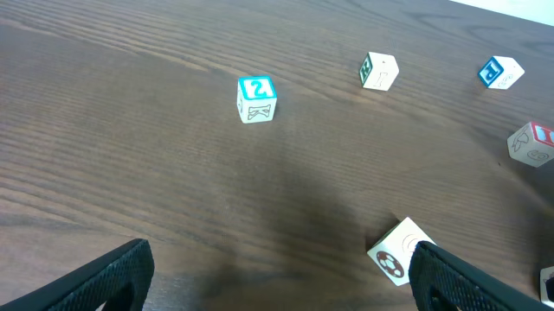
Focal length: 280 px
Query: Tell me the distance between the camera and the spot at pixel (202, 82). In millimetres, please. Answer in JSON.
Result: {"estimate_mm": 285}
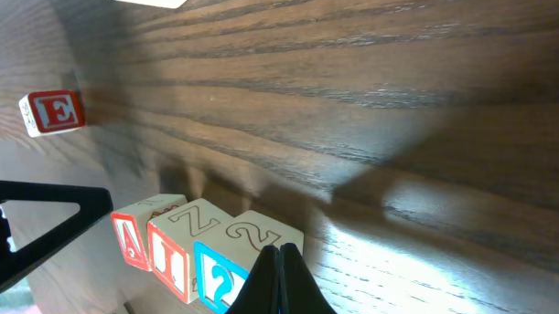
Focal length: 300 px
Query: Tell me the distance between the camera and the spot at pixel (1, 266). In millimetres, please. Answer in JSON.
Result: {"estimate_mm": 143}
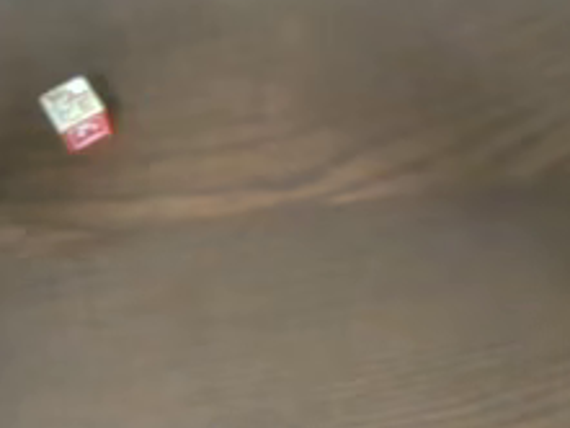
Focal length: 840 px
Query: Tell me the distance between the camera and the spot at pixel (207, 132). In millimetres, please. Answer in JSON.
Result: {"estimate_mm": 549}
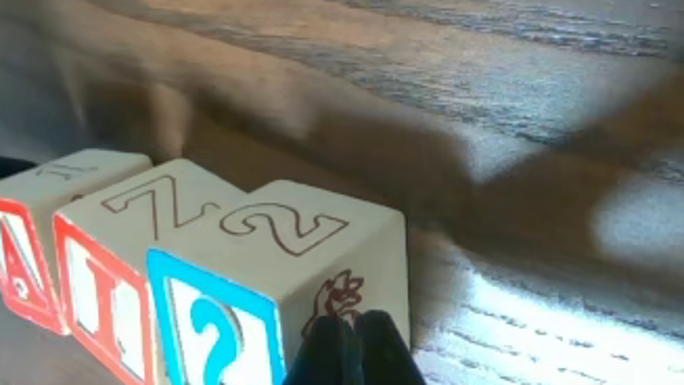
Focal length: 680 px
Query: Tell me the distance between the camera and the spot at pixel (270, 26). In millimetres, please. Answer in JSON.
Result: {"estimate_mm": 115}
